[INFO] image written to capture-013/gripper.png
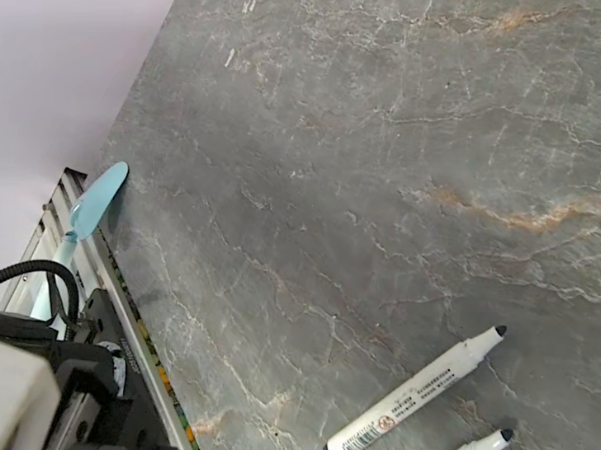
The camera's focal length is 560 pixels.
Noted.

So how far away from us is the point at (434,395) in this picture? roughly 28.6 centimetres
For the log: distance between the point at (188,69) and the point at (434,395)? roughly 40.0 centimetres
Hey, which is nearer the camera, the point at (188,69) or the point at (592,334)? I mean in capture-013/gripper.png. the point at (592,334)
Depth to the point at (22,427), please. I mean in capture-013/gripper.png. roughly 10.1 centimetres
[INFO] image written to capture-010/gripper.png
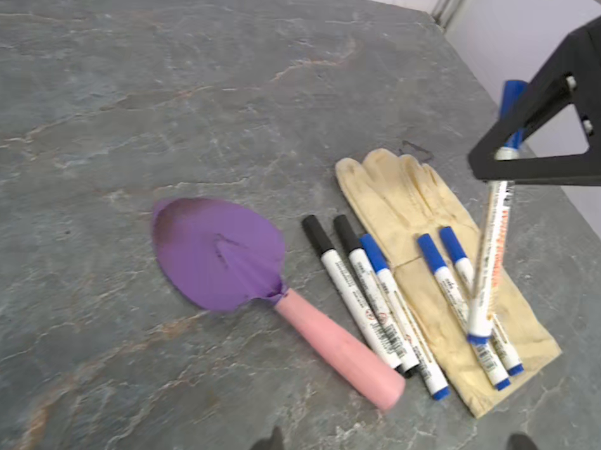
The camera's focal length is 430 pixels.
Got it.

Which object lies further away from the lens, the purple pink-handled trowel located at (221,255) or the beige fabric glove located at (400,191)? the beige fabric glove
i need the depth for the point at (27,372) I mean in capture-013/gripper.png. roughly 10.1 centimetres
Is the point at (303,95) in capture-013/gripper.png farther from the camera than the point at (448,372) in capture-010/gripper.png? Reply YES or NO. YES
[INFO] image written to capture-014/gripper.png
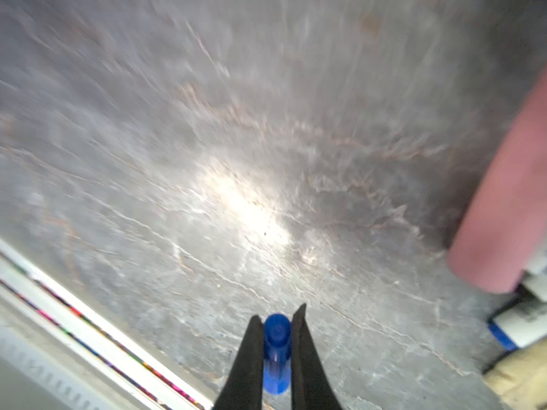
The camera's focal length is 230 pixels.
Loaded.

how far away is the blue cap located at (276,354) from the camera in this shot roughly 8.5 centimetres
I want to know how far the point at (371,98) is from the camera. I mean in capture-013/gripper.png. roughly 37.5 centimetres
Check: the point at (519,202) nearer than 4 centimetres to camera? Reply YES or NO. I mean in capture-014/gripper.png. NO
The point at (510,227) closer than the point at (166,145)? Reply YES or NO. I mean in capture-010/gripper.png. NO
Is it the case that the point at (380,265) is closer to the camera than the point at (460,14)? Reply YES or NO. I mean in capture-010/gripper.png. YES
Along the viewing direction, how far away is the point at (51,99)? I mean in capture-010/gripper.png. roughly 35.9 centimetres
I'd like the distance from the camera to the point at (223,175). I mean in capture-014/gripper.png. roughly 13.2 centimetres
